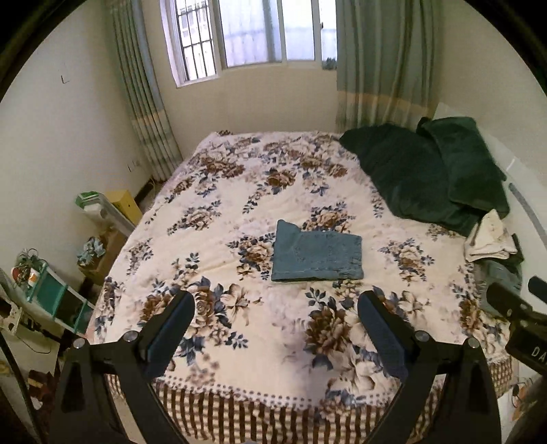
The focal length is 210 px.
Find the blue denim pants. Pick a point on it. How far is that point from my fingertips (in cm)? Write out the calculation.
Where the fingertips would meet: pixel (274, 285), depth ≈ 13.1 cm
Blue denim pants: pixel (317, 253), depth ≈ 72.1 cm
Ahead = object depth - fingertip depth = 72.1 - 13.1 = 59.0 cm
Right of the fingertips ≈ 14.9 cm
Down from the fingertips ≈ 4.3 cm
Straight-line distance = sqrt(ahead^2 + right^2 + down^2) = sqrt(59.0^2 + 14.9^2 + 4.3^2) = 61.0 cm
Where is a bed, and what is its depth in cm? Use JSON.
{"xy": [219, 219], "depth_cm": 90.5}
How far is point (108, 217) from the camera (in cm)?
124.0
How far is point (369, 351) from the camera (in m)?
0.50
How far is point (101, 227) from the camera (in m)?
1.29
